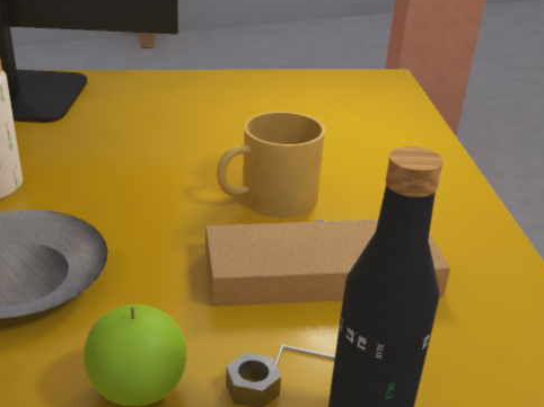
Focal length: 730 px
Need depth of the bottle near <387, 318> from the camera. 45.2 cm.
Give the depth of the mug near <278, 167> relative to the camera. 77.4 cm.
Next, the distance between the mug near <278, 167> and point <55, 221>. 23.9 cm.
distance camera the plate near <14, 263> 69.9 cm.
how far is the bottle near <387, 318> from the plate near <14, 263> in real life 40.8 cm.
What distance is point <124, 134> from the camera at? 96.7 cm.
